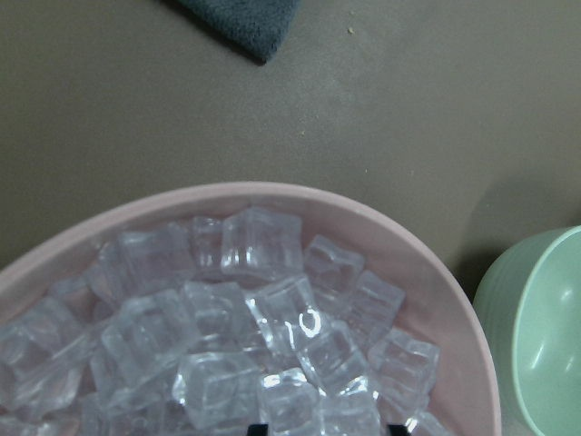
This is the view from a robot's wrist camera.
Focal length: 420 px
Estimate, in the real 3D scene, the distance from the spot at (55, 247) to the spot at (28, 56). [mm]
126
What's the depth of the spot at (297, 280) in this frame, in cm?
16.2
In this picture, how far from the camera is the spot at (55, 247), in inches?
4.0
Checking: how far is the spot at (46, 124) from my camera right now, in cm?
18.7
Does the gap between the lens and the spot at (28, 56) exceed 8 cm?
yep
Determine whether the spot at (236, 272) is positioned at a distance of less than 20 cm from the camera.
yep
